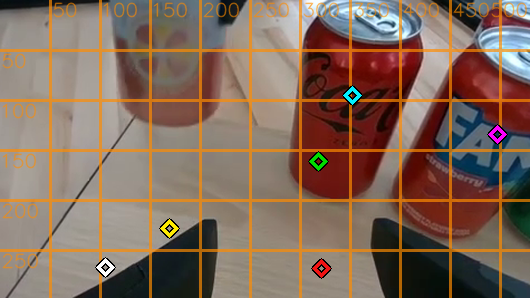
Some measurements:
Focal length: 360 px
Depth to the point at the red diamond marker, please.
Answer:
8.7 inches
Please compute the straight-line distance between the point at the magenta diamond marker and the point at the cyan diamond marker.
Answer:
2.8 inches
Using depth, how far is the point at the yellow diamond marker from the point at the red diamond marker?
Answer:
4.0 inches
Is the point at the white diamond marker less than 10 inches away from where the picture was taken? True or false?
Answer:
true
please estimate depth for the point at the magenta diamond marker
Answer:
6.8 inches
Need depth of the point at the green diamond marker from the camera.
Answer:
9.2 inches
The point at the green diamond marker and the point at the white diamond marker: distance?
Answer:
5.8 inches
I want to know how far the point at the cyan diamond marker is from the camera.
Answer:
7.5 inches
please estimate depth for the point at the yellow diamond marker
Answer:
9.3 inches
